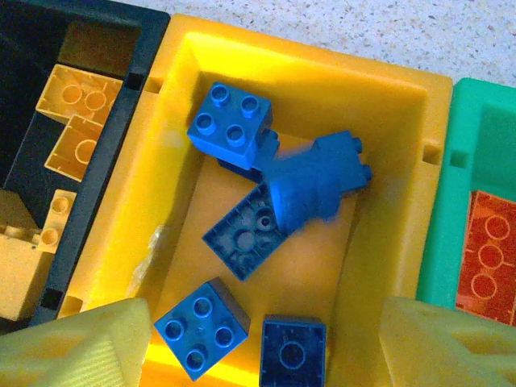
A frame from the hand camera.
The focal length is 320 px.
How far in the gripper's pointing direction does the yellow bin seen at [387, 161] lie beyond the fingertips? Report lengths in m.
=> 0.074
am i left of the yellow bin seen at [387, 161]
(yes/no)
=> Yes.
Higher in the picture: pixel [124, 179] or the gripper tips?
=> Pixel [124, 179].
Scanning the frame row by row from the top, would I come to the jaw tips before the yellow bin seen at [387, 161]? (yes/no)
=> No.
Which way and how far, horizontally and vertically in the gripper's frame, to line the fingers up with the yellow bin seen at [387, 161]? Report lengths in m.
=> right: 0.059, then up: 0.021
